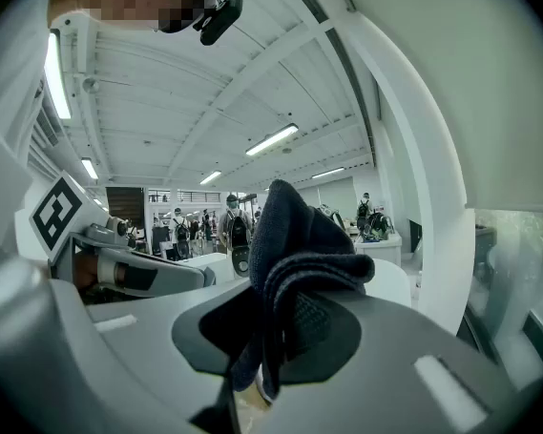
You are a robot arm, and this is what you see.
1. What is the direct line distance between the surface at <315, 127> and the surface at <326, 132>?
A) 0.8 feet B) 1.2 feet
A)
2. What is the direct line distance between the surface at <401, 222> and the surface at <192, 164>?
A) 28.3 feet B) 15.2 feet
B)
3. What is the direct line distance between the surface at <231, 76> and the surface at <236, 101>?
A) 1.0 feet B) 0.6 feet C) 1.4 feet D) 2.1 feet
C)
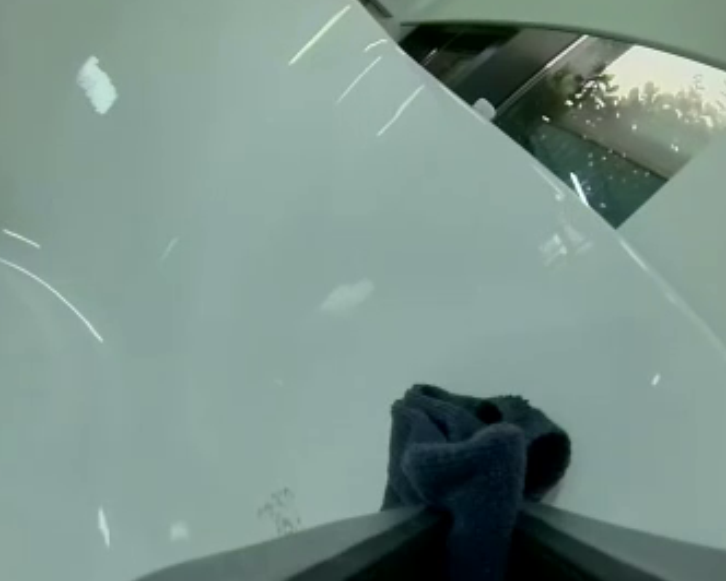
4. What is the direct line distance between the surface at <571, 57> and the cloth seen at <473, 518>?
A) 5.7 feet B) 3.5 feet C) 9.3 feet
B)
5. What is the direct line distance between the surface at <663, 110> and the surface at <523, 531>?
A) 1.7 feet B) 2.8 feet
B)
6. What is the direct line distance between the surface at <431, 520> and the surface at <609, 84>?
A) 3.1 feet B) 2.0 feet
A)
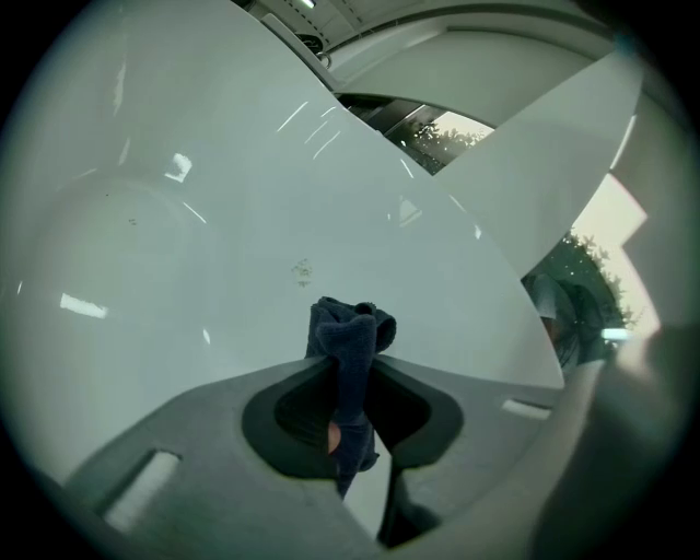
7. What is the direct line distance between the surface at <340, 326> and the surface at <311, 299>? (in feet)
0.4 feet
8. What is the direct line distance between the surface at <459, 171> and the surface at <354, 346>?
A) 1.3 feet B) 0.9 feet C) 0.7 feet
B)
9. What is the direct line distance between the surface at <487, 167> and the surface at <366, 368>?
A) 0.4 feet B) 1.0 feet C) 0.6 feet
B)
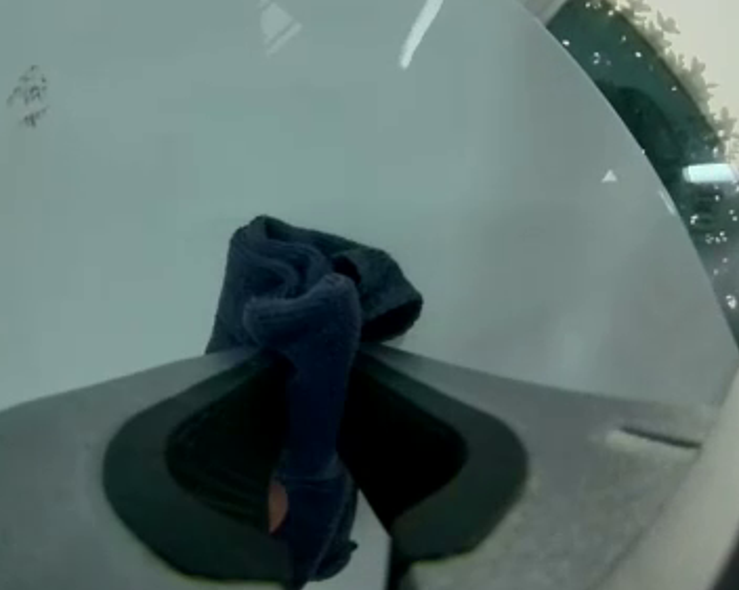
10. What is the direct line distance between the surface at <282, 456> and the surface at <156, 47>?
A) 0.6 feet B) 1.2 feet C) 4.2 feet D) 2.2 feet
A)
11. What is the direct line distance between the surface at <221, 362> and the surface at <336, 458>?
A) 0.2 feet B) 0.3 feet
A)
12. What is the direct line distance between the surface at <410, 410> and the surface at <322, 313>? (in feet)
0.1 feet
